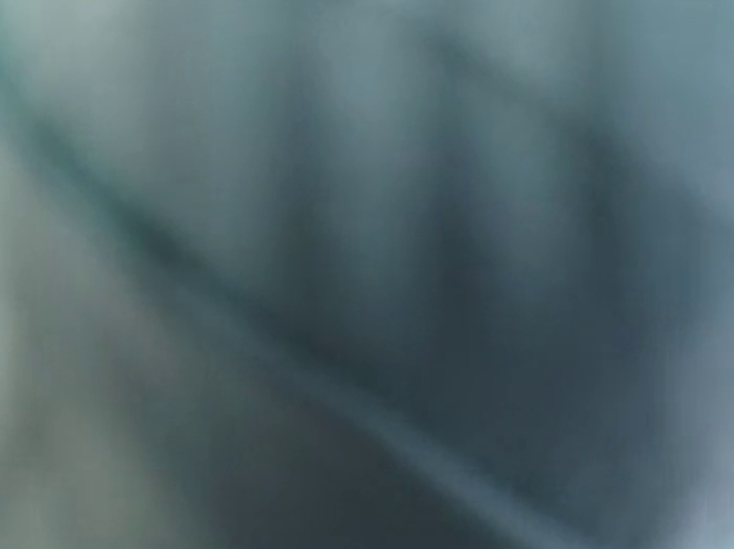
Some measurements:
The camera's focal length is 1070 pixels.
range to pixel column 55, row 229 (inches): 3
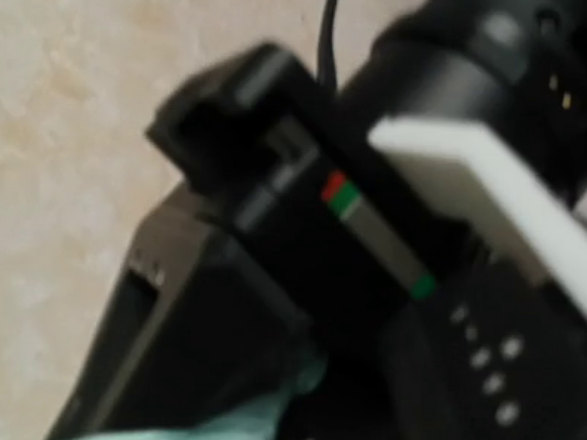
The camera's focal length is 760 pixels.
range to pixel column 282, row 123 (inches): 5
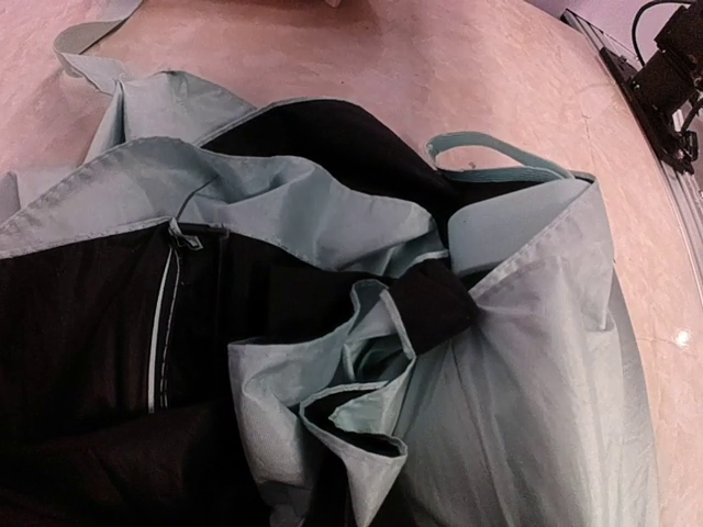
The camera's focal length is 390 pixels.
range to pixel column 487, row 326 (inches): 3
